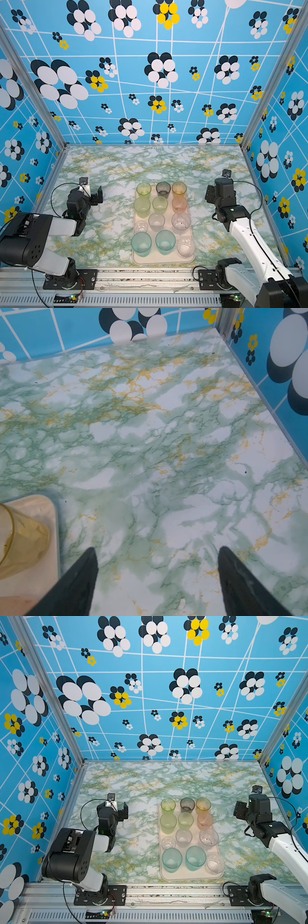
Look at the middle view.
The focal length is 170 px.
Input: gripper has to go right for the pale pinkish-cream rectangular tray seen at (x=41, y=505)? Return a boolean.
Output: False
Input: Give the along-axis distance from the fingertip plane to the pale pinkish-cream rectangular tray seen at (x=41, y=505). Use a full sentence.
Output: Ignoring sideways offset, the pale pinkish-cream rectangular tray seen at (x=41, y=505) is ahead of the fingertips along the approach axis by 13.6 centimeters.
